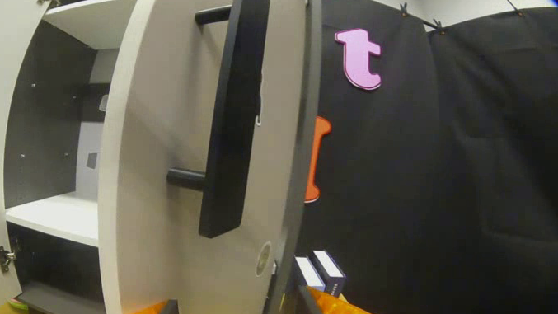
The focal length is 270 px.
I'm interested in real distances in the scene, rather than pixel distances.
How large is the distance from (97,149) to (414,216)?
109.0 cm

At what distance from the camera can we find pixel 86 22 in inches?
15.08

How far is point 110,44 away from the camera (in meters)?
0.540

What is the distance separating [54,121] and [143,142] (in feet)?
1.824

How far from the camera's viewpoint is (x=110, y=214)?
0.102 metres

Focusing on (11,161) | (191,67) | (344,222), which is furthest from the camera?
(344,222)

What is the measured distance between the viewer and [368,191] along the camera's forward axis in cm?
87.7

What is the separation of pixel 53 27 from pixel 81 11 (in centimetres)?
9.8

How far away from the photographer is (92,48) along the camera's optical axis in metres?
0.542

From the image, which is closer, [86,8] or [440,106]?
[86,8]

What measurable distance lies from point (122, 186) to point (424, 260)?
109.1cm

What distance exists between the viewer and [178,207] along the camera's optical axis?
0.147 m

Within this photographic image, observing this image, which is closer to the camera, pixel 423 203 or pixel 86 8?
pixel 86 8

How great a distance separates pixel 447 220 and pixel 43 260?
50.80 inches

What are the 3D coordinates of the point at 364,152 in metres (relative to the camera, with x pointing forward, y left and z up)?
(0.876, -0.298, 0.025)

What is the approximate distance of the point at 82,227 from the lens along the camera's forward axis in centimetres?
32.9

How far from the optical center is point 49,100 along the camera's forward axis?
407 mm

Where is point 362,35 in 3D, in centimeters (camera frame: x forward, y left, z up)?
(88.4, -34.2, 53.6)

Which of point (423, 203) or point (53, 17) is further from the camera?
point (423, 203)

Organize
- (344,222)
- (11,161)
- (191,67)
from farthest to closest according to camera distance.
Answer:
(344,222)
(11,161)
(191,67)

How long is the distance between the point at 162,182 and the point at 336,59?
2.887 ft

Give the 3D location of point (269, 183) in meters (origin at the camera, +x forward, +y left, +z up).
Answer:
(0.274, 0.009, -0.031)

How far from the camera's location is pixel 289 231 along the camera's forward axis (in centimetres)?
33.7
